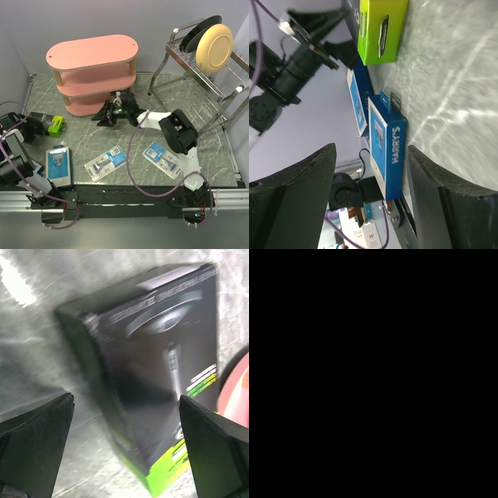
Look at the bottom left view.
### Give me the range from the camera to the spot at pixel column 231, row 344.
Roughly 275 mm

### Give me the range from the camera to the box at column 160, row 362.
Roughly 131 mm

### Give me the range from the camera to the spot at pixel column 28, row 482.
Roughly 88 mm

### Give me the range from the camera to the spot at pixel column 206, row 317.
Roughly 140 mm

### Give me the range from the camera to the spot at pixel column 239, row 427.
Roughly 86 mm

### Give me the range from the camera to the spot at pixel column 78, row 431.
Roughly 182 mm

